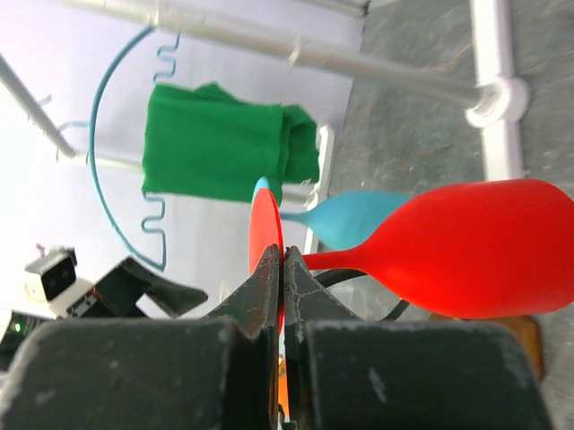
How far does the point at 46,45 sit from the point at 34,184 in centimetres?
26.2

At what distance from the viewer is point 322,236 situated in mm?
392

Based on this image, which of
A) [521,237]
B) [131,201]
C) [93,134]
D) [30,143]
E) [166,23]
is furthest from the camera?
[131,201]

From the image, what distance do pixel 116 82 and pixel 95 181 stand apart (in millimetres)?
300

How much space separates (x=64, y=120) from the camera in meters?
0.68

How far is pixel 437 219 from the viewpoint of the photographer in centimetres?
17.7

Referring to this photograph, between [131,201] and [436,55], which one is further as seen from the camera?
[131,201]

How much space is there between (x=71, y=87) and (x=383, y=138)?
597mm

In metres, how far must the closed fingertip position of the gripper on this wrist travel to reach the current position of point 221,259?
0.76

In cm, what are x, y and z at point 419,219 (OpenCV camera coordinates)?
(6.8, 0.2, 17.9)

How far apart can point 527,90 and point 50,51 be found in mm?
760

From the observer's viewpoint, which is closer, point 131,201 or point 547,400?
point 547,400

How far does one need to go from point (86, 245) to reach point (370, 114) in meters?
0.65

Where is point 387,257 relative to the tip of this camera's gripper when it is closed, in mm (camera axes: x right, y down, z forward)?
(52, 4, 26)

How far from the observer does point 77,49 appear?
648 millimetres

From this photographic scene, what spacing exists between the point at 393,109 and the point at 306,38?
33.8 centimetres

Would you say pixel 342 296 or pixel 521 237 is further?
pixel 342 296

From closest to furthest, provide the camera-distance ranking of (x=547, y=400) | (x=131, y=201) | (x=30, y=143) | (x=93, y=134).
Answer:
(x=547, y=400) → (x=93, y=134) → (x=30, y=143) → (x=131, y=201)

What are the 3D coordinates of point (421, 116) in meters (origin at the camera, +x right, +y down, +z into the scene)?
(0.203, -0.152, 0.528)

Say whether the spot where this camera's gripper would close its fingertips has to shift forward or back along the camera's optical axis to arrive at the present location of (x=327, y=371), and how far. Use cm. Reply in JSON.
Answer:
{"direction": "back", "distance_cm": 11.8}

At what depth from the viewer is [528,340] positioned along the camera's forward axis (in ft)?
1.10

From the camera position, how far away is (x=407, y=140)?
0.55 metres

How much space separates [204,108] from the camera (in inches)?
21.59

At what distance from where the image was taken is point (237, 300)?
8.8 centimetres

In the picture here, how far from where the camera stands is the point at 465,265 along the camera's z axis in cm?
16.7

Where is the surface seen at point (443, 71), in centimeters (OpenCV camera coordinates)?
(22.1, -20.5, 49.1)

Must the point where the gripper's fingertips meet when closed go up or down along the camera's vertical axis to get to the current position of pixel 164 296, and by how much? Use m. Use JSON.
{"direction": "down", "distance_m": 0.082}
